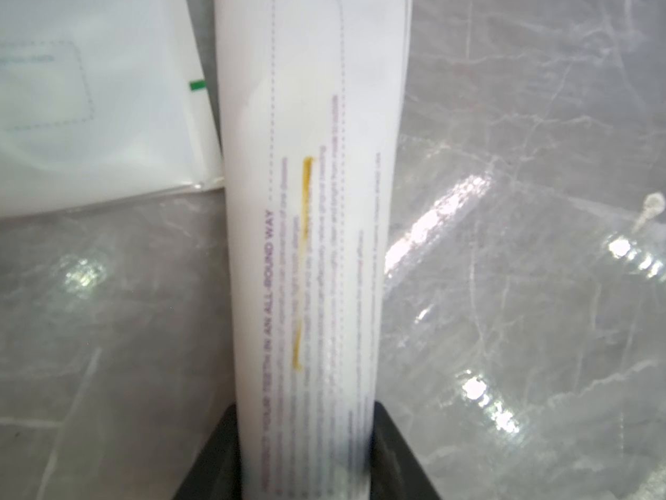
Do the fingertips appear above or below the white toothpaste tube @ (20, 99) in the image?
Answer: Below.
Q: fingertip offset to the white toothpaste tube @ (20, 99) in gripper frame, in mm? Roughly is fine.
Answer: Left: 56 millimetres, up: 77 millimetres, forward: 9 millimetres.
